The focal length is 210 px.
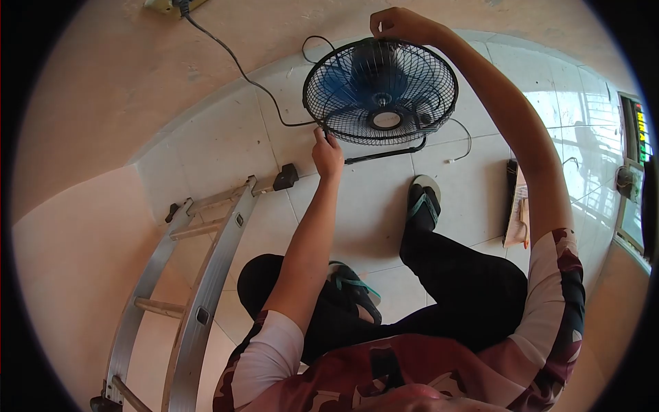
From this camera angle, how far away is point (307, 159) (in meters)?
0.635

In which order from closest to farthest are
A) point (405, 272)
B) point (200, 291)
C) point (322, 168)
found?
point (200, 291), point (322, 168), point (405, 272)

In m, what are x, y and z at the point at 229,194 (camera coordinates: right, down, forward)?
(-0.346, -0.047, 0.631)

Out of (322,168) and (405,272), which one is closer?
(322,168)

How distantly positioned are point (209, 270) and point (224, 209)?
35.7 centimetres

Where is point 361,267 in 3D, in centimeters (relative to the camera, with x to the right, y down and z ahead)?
(9.7, 21.4, 74.8)

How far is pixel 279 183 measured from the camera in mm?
571

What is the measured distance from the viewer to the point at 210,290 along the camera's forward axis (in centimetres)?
33.4

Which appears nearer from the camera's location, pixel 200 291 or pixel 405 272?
pixel 200 291

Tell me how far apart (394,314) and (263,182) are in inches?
30.51

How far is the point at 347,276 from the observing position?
71.4cm

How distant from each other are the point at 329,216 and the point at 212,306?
0.312m

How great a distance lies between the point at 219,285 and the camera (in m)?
0.367

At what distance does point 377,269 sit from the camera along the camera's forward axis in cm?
73.6

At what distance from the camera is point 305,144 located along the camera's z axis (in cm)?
61.5

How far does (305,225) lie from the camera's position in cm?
41.5

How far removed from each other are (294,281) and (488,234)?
2.392 ft

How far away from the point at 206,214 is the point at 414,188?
2.423ft

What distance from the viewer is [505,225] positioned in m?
0.632

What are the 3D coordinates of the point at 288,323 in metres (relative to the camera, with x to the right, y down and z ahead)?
(-0.069, 0.168, 0.273)

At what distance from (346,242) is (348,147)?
31.4 cm

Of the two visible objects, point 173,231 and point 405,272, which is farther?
point 405,272

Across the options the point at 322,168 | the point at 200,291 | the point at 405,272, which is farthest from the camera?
the point at 405,272
